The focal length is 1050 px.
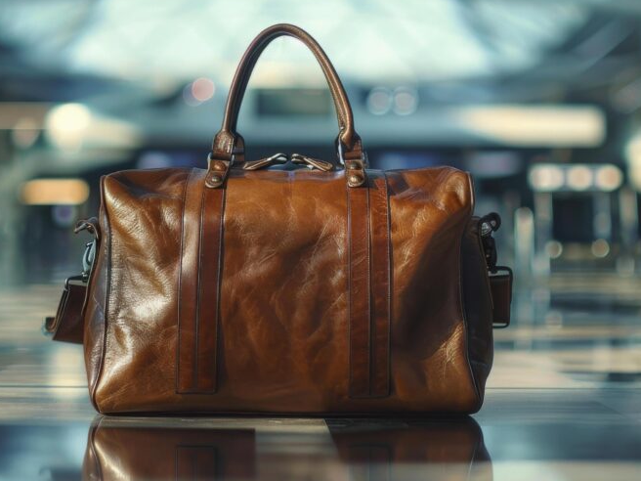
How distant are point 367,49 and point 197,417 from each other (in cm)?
4707

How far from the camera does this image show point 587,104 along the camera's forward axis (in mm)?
39094

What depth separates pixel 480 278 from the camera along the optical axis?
2248 millimetres

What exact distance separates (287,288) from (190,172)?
38 centimetres

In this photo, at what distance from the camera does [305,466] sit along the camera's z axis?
171 centimetres

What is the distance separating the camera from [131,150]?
1376 inches

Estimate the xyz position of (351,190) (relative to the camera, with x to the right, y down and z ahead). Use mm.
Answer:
(65, -106, 2210)

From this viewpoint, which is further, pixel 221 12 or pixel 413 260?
pixel 221 12

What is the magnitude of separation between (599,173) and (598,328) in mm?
27653

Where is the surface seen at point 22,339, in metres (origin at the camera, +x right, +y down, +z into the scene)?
(-1.24, 0.41, 4.33)

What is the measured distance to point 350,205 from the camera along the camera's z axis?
2179mm

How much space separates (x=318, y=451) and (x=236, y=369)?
1.07 ft

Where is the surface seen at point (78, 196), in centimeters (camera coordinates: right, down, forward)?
(-745, -137, 3212)

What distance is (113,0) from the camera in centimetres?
4148

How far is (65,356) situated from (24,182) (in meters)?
29.9

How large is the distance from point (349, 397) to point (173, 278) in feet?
1.42

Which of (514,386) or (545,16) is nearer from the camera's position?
(514,386)

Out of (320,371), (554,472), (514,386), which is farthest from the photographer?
(514,386)

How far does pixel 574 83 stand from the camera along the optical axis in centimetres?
4198

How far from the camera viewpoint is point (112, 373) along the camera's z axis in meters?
2.13

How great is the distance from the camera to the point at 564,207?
32.1m

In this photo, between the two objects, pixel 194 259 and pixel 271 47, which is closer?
pixel 194 259

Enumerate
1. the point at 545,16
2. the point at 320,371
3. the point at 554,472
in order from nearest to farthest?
the point at 554,472
the point at 320,371
the point at 545,16
